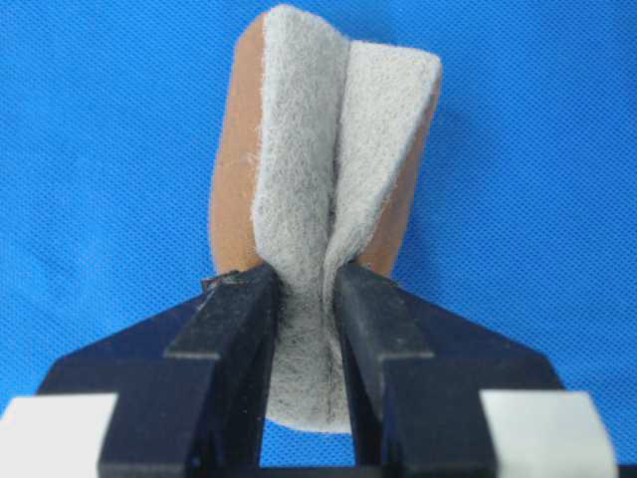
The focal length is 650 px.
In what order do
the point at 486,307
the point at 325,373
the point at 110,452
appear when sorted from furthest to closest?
the point at 486,307 → the point at 325,373 → the point at 110,452

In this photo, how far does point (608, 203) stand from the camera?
0.20 metres

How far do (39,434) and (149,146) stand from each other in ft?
0.44

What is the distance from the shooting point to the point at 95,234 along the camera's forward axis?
189 millimetres

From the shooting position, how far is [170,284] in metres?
0.19

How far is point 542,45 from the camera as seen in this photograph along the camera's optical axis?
0.662 ft

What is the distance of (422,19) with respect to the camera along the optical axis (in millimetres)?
200

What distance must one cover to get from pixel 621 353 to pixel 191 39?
6.37 inches

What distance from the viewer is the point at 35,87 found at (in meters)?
0.19

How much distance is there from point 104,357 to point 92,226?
0.371ft

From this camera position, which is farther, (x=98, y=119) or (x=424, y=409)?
(x=98, y=119)

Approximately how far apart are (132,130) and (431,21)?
97mm

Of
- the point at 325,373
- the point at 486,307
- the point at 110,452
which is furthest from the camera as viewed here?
the point at 486,307

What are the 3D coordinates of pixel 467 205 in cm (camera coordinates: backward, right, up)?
(-19.7, 4.7, 1.3)

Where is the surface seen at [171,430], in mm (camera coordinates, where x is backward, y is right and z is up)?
(-70, -15, -20)

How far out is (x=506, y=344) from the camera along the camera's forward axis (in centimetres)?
9.0

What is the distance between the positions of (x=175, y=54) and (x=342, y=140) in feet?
0.22

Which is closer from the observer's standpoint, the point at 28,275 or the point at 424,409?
the point at 424,409

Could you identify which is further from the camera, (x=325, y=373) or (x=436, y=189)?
(x=436, y=189)

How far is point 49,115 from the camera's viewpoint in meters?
0.19

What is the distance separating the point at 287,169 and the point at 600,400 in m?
0.12

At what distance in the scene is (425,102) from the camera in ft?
0.51

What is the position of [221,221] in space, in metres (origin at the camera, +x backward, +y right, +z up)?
(-0.165, -0.024, 0.007)
